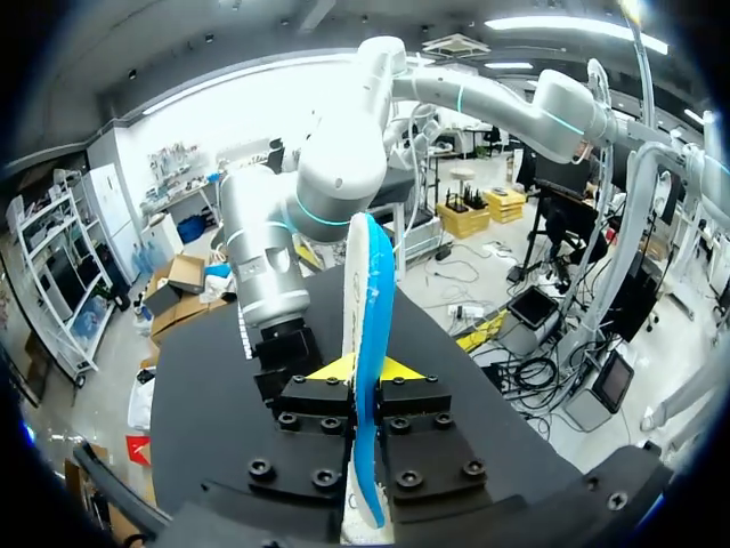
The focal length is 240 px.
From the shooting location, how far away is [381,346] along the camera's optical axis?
0.293ft

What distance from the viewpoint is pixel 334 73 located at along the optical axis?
11.369 ft

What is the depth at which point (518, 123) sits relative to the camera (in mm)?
328

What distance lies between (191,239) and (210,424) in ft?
12.870

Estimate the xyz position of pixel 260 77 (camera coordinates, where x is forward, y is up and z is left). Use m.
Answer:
(2.960, 3.395, 1.897)

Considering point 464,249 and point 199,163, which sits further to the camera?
point 199,163

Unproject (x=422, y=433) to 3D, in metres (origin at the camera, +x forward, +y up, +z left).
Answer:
(0.063, -0.053, -0.018)

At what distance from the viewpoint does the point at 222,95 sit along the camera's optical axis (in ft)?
9.369

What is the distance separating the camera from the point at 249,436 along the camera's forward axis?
30.0 cm

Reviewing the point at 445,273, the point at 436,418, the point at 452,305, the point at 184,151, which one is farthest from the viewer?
the point at 184,151

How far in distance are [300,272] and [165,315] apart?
3.832 feet

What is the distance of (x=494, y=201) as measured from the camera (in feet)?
7.689

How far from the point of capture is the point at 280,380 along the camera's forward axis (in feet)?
0.721

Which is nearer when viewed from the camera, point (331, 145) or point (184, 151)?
point (331, 145)

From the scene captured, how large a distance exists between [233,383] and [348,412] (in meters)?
0.453

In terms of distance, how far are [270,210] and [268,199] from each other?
18 mm

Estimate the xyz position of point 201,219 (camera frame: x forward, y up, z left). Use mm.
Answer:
(3316, 815, 2802)

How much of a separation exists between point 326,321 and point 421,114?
3.884ft

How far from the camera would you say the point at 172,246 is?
8.178ft

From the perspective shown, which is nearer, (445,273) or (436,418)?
(436,418)

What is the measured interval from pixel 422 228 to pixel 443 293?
1.735ft

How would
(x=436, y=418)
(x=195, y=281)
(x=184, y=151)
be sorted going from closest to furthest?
(x=436, y=418) → (x=195, y=281) → (x=184, y=151)

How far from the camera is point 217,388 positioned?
38.0 cm
